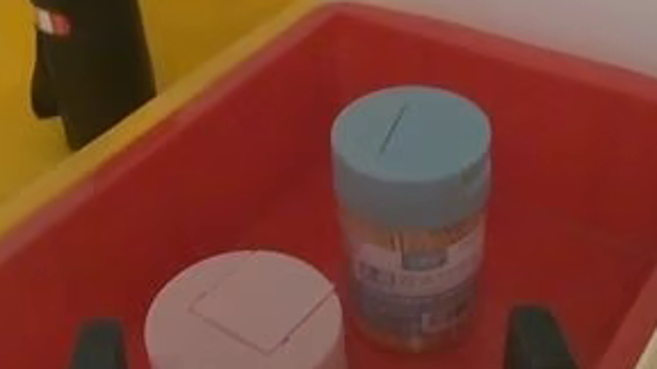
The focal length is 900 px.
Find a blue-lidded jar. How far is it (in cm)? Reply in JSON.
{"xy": [409, 146], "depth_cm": 27.2}
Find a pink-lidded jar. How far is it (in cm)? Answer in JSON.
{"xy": [242, 331], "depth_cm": 21.8}
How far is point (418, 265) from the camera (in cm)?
28.1
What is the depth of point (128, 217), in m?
0.31
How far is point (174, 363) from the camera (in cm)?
21.3
